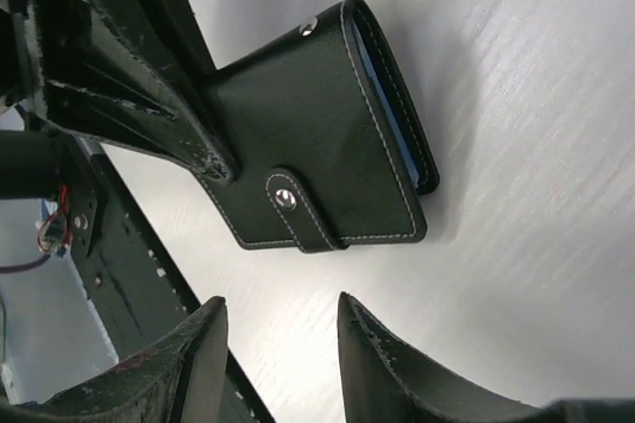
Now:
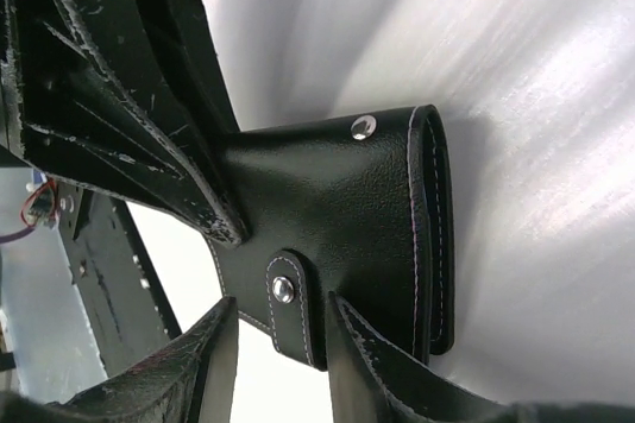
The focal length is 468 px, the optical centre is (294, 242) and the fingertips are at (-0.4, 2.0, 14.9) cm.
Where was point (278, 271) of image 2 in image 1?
[276, 186]
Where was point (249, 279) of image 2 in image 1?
[253, 208]
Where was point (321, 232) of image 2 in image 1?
[300, 142]
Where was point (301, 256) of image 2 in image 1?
[290, 168]
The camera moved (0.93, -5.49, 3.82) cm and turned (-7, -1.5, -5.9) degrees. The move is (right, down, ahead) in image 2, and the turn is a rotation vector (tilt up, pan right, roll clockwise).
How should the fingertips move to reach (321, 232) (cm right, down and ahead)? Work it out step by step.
Same point in image 1: (300, 142)
Lens distortion: small
Without the rotation = (300, 142) rotated by (7, 1.5, 5.9) degrees = (326, 82)
Parallax in y = 82 − 232 = -150 px
Pixels from centre = 82 − 242 = -160 px
Depth = (focal length × move down − pixels from centre × move ahead) / parallax = (468 × (-5.49) − (-160) × 3.82) / (-150) = (-2569.32 − (-611.2)) / (-150) = -1958.12 / (-150) = 13.1 cm
Right of the camera = (x − centre x) × depth / focal length = (321 − 294) × 13.1 / 468 = 0.8 cm
Down from the camera = (y − centre y) × depth / focal length = (232 − 242) × 13.1 / 468 = -0.3 cm
Offset = (right, down, depth) − fingertips = (0.8, -0.3, 13.1) − (-0.4, 2.0, 14.9) = (1.2, -2.3, -1.8) cm
Is that point where the fingertips would close? no
